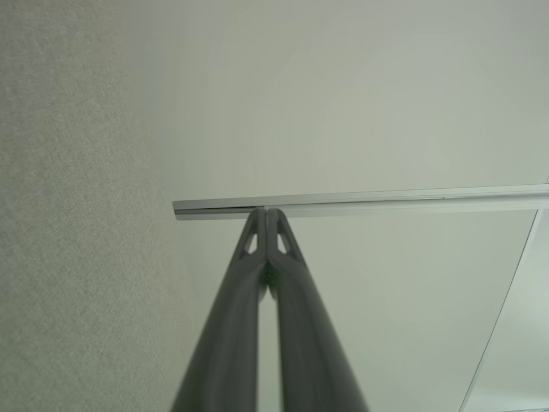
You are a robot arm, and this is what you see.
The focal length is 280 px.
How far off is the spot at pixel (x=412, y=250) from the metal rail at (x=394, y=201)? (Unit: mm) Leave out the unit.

176

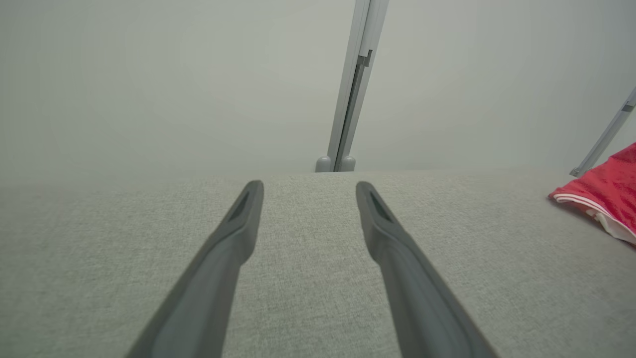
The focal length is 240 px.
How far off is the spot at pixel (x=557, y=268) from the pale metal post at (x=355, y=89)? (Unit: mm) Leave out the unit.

477

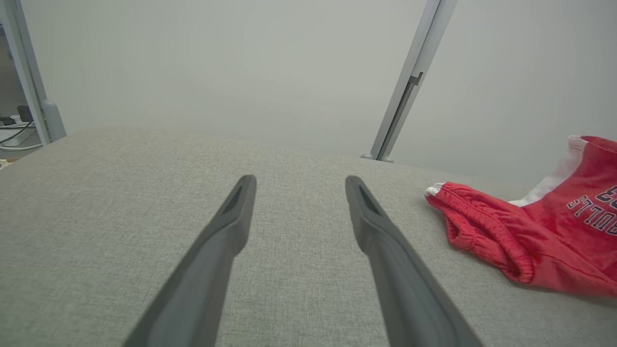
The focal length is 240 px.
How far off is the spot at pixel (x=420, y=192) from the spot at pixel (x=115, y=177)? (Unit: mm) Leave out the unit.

400

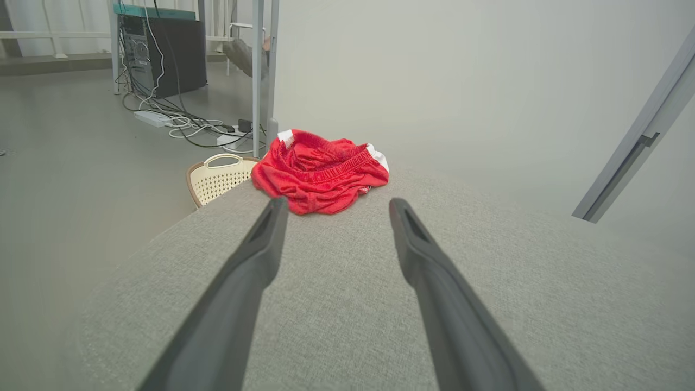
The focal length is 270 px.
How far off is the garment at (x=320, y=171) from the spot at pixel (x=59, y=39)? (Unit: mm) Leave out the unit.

3310

